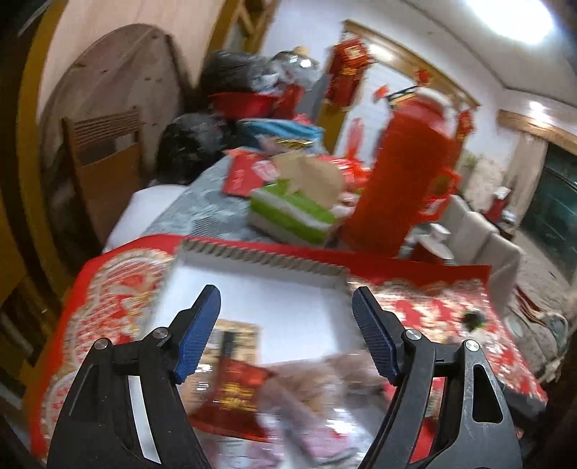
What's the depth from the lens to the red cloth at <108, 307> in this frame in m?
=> 0.178
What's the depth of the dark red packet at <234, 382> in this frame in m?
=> 0.121
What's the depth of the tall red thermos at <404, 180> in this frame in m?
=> 0.315
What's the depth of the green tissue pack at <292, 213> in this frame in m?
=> 0.366
